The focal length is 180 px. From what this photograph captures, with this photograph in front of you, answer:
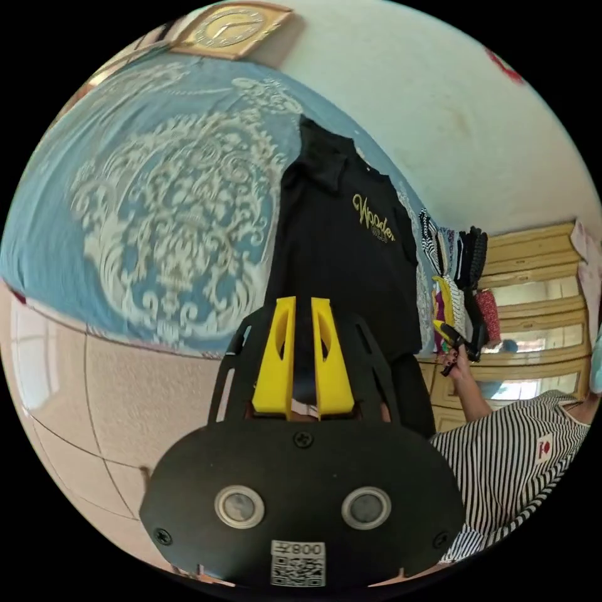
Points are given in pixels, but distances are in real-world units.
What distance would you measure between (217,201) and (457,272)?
133.3 cm

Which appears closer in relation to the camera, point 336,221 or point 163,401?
point 336,221

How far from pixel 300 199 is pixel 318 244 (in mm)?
94

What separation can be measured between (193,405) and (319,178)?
2.850ft

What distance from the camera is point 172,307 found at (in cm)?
16.4

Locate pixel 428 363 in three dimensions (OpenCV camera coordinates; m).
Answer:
(1.193, 0.548, 1.362)

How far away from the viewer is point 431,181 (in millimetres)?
742

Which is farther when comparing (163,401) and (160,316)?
(163,401)

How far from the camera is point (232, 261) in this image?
0.212m

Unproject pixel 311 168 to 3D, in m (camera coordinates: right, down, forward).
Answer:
(0.019, -0.286, 0.304)

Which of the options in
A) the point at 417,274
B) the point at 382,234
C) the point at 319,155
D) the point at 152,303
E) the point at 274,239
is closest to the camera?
the point at 152,303

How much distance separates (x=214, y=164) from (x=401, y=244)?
1.935 ft

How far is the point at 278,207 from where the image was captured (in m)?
0.263

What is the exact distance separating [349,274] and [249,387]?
1.009 ft

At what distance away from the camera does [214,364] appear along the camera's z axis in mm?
646

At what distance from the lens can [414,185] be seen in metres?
0.820

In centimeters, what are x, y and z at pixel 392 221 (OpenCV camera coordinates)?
(30.9, -29.1, 52.1)

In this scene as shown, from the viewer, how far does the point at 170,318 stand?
6.45 inches

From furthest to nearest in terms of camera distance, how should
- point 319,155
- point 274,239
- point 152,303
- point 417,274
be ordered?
1. point 417,274
2. point 319,155
3. point 274,239
4. point 152,303

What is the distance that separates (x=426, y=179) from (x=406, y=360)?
1061 millimetres

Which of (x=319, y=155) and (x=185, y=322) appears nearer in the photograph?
(x=185, y=322)

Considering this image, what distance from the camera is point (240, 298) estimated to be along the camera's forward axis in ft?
0.696

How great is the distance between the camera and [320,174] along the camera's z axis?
0.319 metres
